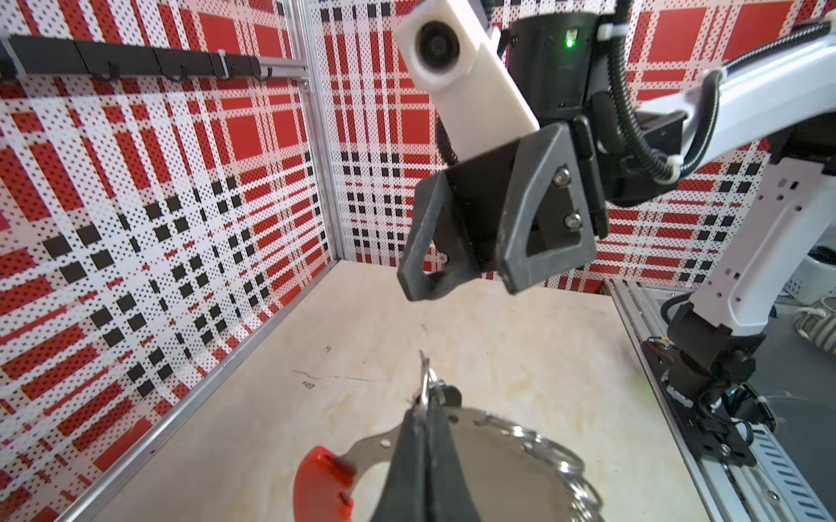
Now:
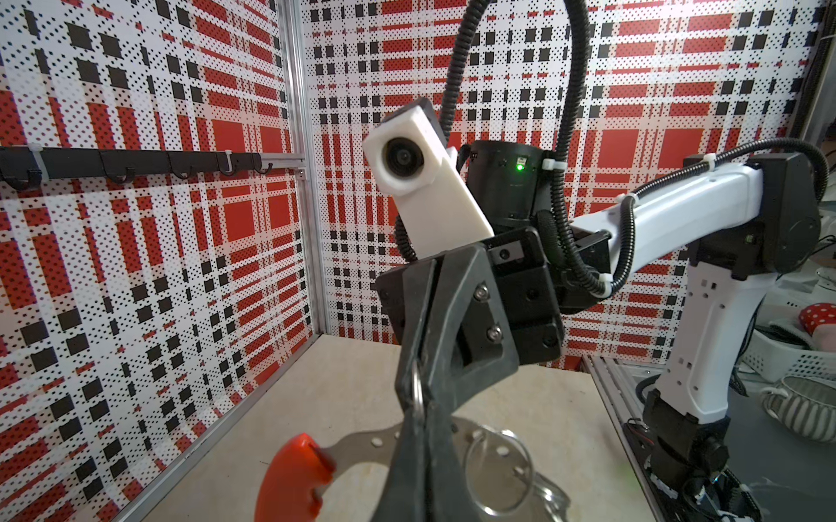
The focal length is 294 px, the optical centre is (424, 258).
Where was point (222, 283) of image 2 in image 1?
[236, 205]
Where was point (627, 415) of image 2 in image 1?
[647, 334]
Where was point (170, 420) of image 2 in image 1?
[204, 334]
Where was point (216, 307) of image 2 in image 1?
[233, 230]
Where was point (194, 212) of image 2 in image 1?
[195, 126]
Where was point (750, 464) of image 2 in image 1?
[771, 379]
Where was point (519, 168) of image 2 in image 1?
moved
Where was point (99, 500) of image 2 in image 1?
[153, 398]
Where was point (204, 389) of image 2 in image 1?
[232, 308]
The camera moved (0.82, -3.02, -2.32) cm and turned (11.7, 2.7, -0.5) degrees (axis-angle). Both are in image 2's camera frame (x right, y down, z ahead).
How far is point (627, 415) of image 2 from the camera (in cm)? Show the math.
In image 1: (647, 334)
Lens distortion: small, but non-square pixels can throw off triangulation
Estimated depth ~ 57.8 cm
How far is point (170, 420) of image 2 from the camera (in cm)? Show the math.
In image 1: (204, 334)
Lens distortion: small, but non-square pixels can throw off triangulation
Estimated depth ~ 51.5 cm
